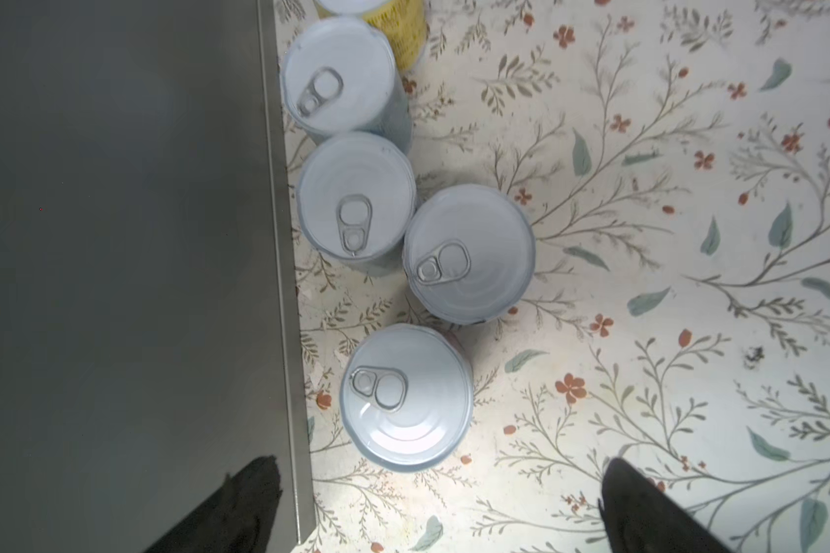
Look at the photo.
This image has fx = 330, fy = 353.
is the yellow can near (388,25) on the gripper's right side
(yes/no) No
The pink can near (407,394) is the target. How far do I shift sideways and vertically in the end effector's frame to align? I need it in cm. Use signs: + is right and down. -1.6, 4.4
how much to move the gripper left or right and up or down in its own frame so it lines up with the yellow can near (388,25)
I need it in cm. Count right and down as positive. -3.1, -13.6
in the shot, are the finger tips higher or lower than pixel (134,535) Higher
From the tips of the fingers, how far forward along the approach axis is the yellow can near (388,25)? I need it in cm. 21.6
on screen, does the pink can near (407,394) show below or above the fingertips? Above
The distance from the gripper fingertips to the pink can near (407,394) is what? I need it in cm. 9.0
